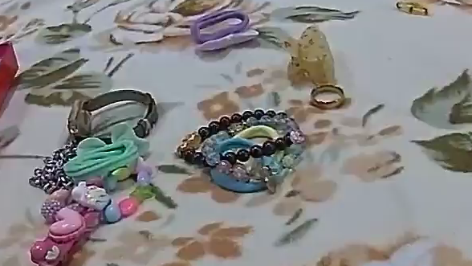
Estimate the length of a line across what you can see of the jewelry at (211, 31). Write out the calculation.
True size ≈ 4.9 cm
Opposite edges: (191, 37), (249, 21)
Apparent size = √((249 - 191)² + (37 - 21)²) = 60 px
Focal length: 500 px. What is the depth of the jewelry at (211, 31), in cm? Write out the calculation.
Distance = focal length · true size / apparent size = 500 · 4.9 / 60 = 40.8 cm
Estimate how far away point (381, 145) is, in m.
0.272
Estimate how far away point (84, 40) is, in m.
0.459
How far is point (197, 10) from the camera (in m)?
0.451
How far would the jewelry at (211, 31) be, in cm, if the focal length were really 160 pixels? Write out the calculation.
Distance = focal length · true size / apparent size = 160 · 4.9 / 60 = 13.1 cm
